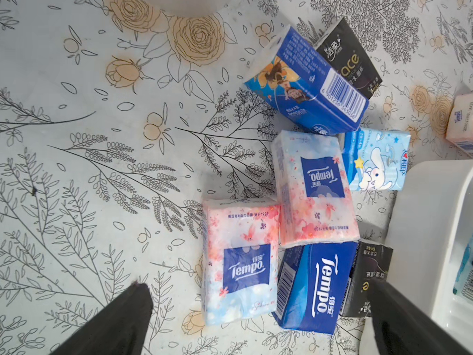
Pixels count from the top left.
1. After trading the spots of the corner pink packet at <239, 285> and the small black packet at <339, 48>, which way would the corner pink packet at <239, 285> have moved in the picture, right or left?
Right
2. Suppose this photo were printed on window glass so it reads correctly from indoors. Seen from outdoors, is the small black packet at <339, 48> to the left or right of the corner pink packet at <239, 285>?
Left
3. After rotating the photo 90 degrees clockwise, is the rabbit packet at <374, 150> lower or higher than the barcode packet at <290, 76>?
Lower
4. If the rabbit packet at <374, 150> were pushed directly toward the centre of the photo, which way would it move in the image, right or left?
Left
